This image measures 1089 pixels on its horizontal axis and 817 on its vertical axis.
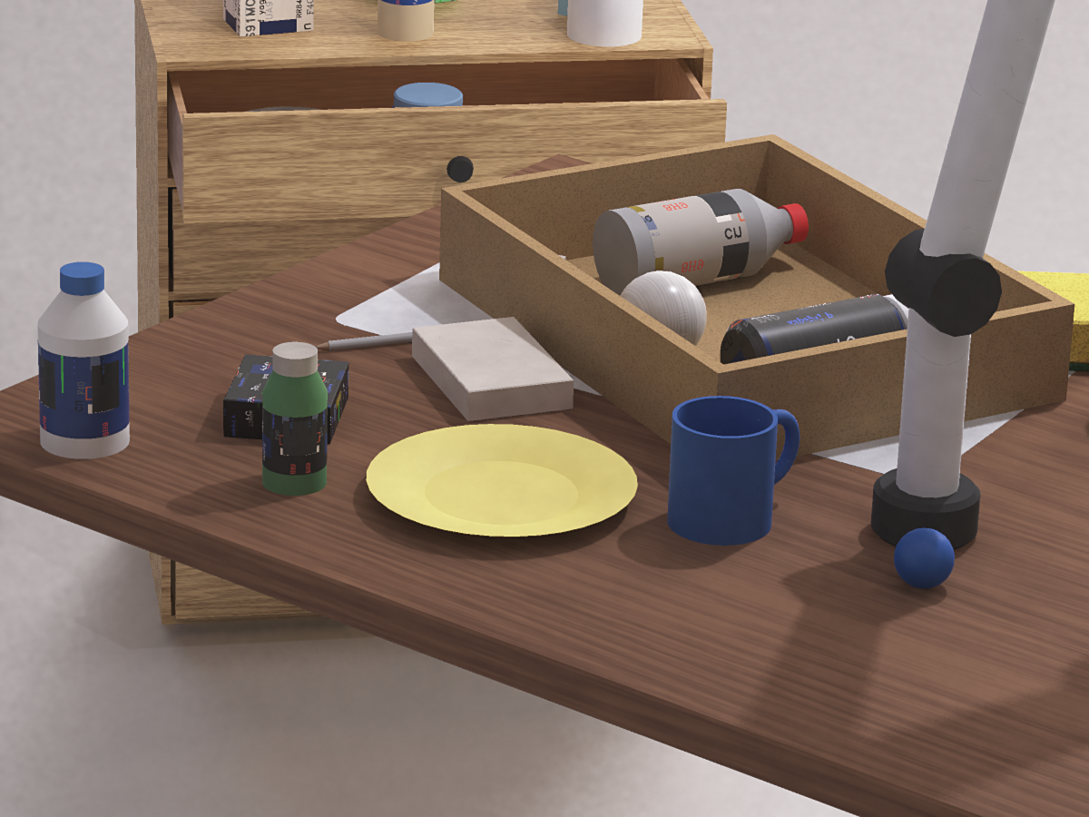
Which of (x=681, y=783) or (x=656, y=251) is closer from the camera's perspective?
(x=656, y=251)

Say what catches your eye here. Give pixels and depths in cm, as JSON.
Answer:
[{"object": "ball", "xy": [924, 558], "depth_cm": 249.1}, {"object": "pen", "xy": [366, 341], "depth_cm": 285.4}]

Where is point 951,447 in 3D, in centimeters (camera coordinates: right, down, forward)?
(26.7, 2.6, 255.1)

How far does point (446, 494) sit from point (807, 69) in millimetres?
3637

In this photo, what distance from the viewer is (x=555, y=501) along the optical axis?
8.567 feet

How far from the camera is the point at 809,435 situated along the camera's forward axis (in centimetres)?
270.0

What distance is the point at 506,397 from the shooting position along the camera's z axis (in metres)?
2.741

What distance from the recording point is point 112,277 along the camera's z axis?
17.247 feet

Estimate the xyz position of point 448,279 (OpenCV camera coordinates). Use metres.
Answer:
(-0.073, -0.099, 2.972)

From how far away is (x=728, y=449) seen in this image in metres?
2.538

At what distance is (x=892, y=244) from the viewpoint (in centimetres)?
295.2

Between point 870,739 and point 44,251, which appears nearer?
point 870,739

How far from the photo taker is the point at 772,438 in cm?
255.5

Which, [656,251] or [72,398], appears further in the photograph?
[656,251]

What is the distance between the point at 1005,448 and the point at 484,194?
18.90 inches

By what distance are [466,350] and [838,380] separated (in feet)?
0.917

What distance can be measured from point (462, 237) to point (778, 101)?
3.131 metres

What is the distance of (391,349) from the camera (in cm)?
285.8
